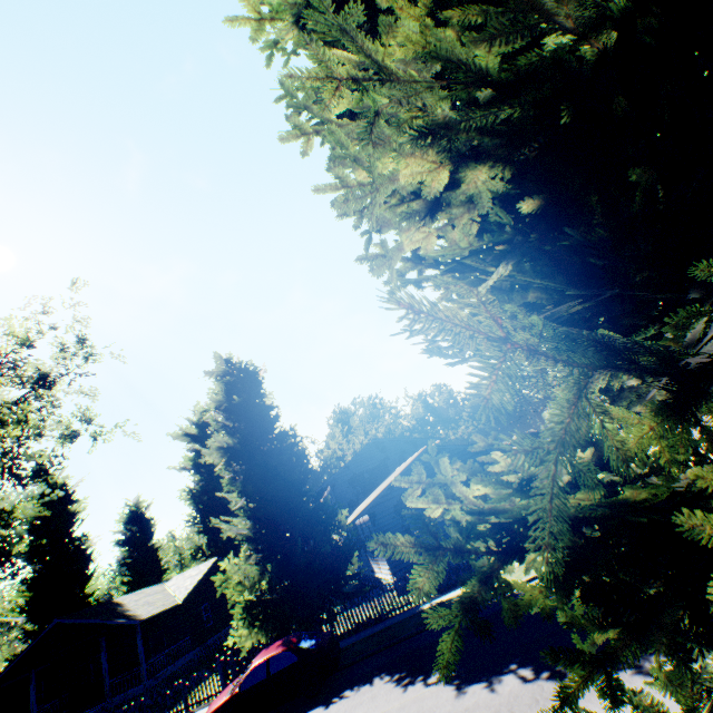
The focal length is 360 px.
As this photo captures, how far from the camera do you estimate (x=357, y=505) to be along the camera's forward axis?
30484mm

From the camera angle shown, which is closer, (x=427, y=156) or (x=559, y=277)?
(x=427, y=156)

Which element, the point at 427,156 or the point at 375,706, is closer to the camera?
the point at 427,156

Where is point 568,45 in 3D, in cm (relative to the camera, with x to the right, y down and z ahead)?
(129, -189, 216)

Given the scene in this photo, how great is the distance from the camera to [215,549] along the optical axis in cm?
3644

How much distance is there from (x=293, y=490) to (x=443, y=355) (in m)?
18.4

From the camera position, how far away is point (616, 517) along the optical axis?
250cm

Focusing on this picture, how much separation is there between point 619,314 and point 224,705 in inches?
639

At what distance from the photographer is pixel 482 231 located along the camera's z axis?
4395 mm

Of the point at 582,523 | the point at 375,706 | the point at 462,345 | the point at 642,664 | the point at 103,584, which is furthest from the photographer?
the point at 103,584

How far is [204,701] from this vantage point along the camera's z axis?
642 inches

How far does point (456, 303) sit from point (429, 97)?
5.96 feet

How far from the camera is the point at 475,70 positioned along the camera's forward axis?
2361 millimetres

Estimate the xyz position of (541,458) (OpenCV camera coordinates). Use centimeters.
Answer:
(58, 32, 111)

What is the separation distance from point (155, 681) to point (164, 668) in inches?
103

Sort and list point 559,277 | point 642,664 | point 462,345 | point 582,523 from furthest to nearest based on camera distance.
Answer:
point 642,664, point 462,345, point 559,277, point 582,523

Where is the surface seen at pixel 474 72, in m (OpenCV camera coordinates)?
(0.78, -1.89, 2.38)

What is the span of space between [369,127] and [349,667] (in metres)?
16.5

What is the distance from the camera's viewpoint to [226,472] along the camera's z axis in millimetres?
20328

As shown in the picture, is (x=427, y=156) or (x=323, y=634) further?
(x=323, y=634)

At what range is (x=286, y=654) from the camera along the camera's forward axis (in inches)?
487

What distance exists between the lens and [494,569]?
244 cm

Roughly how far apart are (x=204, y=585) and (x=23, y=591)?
14944 millimetres
